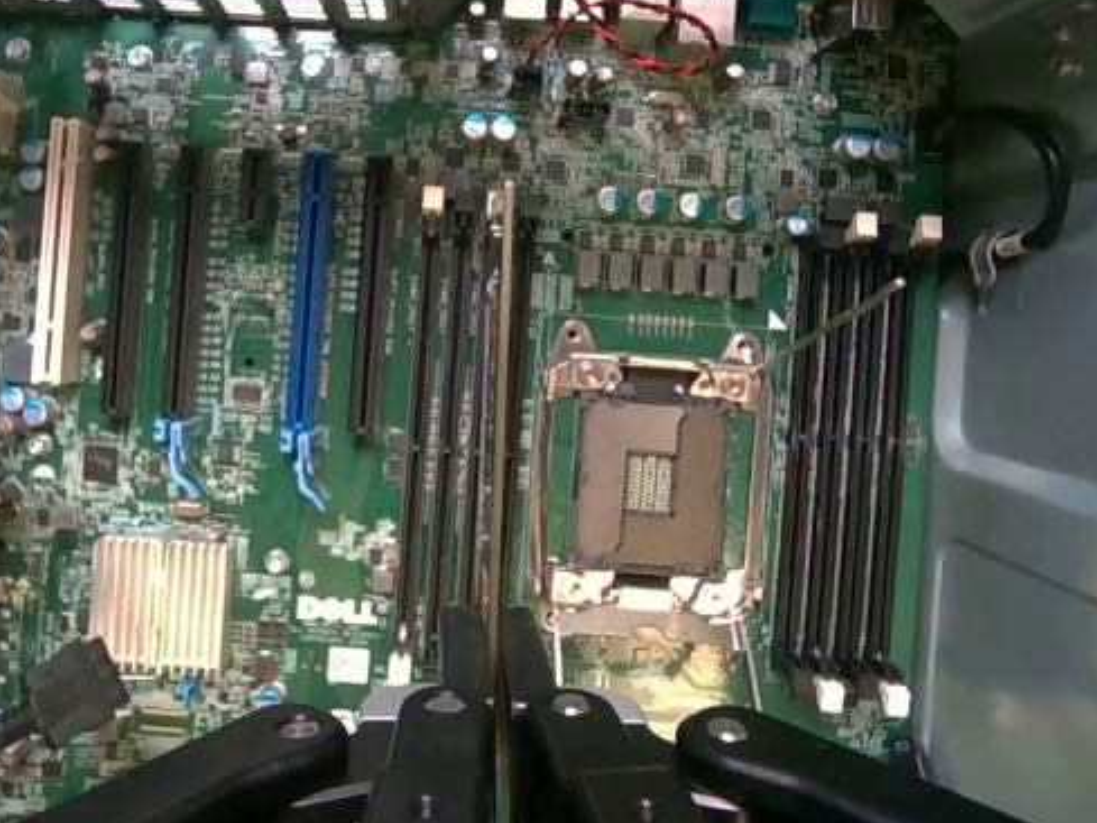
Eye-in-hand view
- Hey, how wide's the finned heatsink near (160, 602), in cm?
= 4.5
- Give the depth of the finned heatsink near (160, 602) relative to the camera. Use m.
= 0.288
